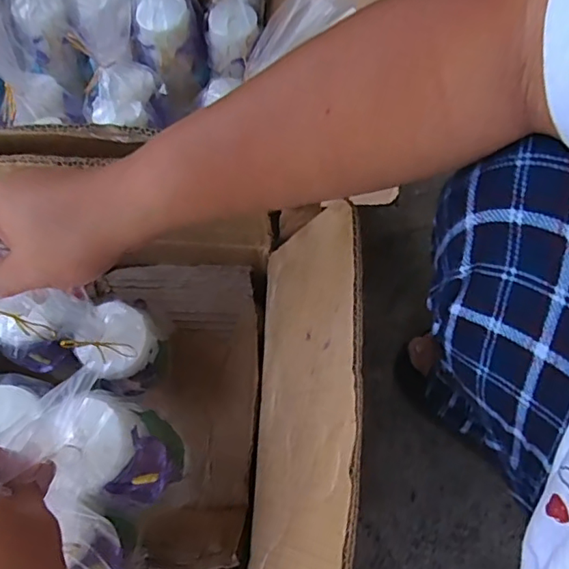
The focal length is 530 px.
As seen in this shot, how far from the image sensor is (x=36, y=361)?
1.305ft

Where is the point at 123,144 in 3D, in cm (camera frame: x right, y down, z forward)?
(-10.3, -8.9, 34.2)

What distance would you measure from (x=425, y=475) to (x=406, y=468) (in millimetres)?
23

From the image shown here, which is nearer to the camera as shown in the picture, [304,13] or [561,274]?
[561,274]

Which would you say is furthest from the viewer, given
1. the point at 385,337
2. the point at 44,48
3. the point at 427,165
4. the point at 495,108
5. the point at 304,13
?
the point at 385,337

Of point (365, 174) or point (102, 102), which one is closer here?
point (365, 174)

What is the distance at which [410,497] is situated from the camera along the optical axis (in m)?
0.593

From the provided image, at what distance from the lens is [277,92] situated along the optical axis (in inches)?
9.87

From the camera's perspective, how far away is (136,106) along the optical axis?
18.05 inches

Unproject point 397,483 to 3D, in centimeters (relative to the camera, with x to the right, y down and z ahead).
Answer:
(13.0, 22.8, 59.9)

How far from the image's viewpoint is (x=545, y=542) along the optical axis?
0.210 m

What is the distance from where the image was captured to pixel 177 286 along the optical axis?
501 millimetres

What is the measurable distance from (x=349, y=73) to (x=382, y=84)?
0.052 ft

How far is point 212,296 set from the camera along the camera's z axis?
1.659 feet

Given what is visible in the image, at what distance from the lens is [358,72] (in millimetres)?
242

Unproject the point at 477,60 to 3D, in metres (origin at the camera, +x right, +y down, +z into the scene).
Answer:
(0.080, -0.092, 0.227)

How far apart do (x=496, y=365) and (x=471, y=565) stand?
40.7 cm

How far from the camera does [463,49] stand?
0.749 ft

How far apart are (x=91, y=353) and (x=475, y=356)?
250 mm

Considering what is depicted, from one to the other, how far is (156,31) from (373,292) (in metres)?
0.373

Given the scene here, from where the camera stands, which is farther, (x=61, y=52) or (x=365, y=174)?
(x=61, y=52)

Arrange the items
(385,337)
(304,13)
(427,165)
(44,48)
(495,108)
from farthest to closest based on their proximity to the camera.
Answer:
(385,337) > (44,48) > (304,13) > (427,165) > (495,108)

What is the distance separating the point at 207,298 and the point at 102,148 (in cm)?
19.8
